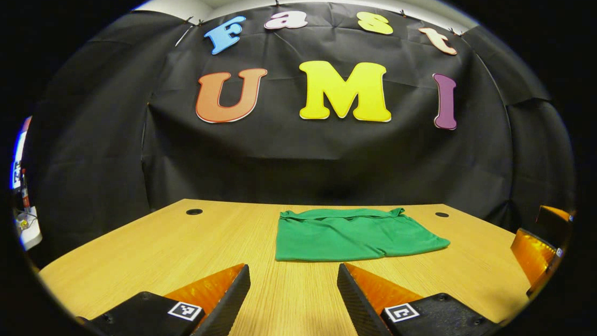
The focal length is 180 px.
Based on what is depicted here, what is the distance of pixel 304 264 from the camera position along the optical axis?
0.717 feet

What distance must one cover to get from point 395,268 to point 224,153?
0.623m

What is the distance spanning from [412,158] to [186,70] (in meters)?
1.056

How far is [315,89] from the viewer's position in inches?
22.25

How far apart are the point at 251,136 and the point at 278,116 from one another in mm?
124

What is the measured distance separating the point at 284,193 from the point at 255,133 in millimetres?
264

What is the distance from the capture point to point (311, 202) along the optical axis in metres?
0.606

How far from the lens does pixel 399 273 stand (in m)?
0.174

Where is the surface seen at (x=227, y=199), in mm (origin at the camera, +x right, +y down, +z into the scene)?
(-274, 137, 609)

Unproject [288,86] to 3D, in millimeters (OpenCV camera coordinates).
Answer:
(-31, -340, 568)

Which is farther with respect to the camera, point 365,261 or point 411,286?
point 365,261

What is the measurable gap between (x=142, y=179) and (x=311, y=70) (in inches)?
35.74

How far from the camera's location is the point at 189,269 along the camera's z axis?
17.0 cm

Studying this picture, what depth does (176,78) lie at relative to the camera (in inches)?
20.85

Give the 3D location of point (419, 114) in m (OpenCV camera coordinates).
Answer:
(0.494, -0.258, 0.541)

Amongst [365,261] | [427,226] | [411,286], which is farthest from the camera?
[427,226]

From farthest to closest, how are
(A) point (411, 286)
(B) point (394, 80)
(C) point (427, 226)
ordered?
1. (B) point (394, 80)
2. (C) point (427, 226)
3. (A) point (411, 286)

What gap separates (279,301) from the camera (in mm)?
138

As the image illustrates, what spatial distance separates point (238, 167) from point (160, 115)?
47.3cm

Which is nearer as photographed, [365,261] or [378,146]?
[365,261]

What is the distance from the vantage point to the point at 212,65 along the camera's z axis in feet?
1.788

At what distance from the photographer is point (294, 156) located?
58.7cm
